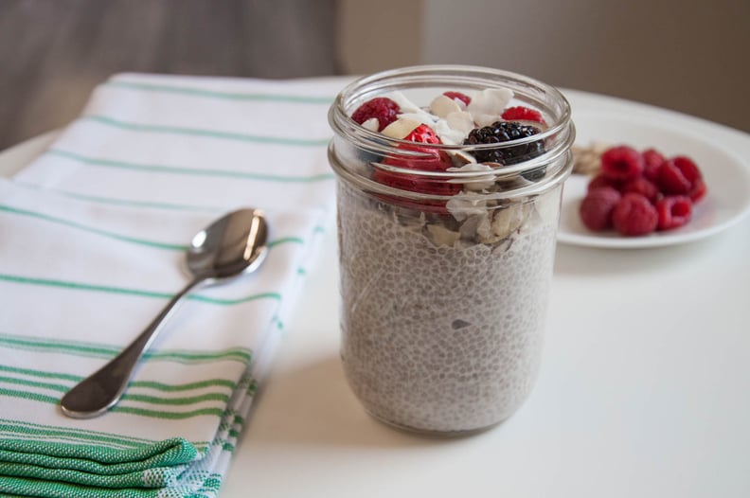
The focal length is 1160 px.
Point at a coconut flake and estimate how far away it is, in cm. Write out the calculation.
Position in the image: (475, 180)
Endpoints: (449, 168), (493, 183)
Size in pixels = sqrt((493 - 449)**2 + (183 - 168)**2) = 46 px
Physical size ~ 1.5 cm
Distance = focal length * physical size / size in pixels = 1160 * 1.5 / 46 = 37.8 cm
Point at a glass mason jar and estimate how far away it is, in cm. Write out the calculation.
Position in the image: (445, 253)
Endpoints: (437, 432), (456, 68)
Size in pixels = sqrt((456 - 437)**2 + (432 - 68)**2) = 364 px
Physical size ~ 12.5 cm
Distance = focal length * physical size / size in pixels = 1160 * 12.5 / 364 = 39.8 cm
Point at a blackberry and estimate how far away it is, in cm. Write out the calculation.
Position in the image: (505, 136)
Endpoints: (464, 141), (543, 144)
Size in pixels = sqrt((543 - 464)**2 + (144 - 141)**2) = 79 px
Physical size ~ 2.6 cm
Distance = focal length * physical size / size in pixels = 1160 * 2.6 / 79 = 38.2 cm
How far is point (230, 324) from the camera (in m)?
0.483
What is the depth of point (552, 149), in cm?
38.6
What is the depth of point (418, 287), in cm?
39.3
